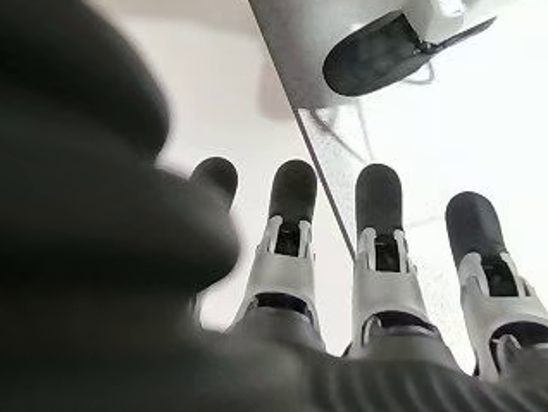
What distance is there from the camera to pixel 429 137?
0.571 m

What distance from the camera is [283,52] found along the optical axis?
0.573 metres

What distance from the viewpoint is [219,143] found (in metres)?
0.344

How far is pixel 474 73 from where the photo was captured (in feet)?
1.786

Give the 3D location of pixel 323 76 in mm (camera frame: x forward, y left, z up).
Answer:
(569, -56, 147)

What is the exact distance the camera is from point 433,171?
0.580 metres

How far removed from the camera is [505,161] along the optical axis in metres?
0.558

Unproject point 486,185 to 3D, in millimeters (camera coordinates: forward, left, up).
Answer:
(569, -239, 24)

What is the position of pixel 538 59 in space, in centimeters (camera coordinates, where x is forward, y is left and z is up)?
(52.4, -27.8, 15.4)

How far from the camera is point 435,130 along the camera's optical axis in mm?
568

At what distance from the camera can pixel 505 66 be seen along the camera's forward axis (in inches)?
21.03

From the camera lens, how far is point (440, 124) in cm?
56.5

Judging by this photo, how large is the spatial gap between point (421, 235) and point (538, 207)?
130 mm
